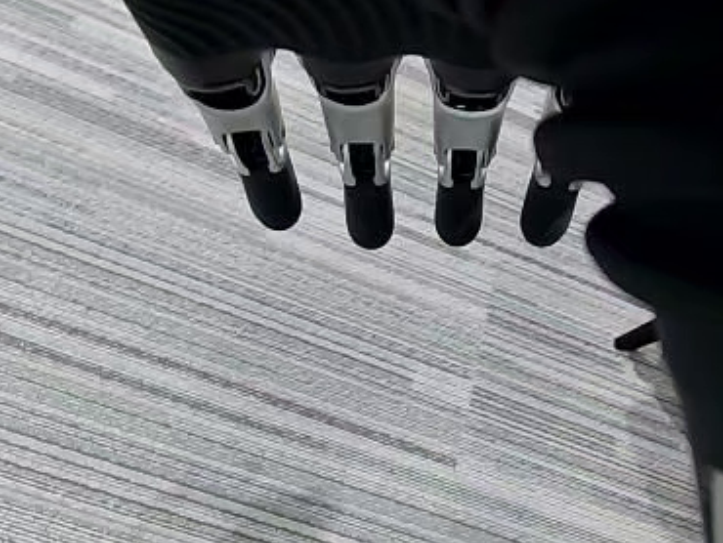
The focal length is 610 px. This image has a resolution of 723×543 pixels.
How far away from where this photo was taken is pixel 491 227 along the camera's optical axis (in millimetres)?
770

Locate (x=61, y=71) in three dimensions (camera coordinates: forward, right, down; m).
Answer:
(0.733, -0.324, -0.213)

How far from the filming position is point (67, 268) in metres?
0.61

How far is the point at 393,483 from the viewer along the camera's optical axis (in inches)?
22.53

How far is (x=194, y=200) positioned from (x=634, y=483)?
56.8 cm

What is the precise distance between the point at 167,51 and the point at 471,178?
9.5 cm

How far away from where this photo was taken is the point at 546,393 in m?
0.66

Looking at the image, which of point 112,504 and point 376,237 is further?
point 112,504

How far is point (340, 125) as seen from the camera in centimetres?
15.7

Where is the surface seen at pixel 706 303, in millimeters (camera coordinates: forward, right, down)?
(59, 34, 3)

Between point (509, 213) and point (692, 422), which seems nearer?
point (692, 422)

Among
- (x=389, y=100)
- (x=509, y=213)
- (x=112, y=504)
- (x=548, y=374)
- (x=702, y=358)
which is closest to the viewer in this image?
(x=702, y=358)

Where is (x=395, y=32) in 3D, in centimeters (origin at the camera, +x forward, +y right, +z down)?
(8.5, 0.5, -3.1)

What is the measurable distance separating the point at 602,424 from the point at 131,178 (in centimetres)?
57.7

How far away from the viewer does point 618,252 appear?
0.07m

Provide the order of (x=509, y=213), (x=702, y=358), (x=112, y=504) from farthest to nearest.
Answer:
(x=509, y=213), (x=112, y=504), (x=702, y=358)

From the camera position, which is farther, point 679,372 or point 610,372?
point 610,372

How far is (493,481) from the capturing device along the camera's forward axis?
595 mm

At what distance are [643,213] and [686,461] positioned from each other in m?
0.72

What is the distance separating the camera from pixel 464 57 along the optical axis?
9.1 cm

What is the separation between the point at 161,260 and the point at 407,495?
1.114 feet

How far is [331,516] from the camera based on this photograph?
54.4 cm

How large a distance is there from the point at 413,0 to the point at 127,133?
0.69m
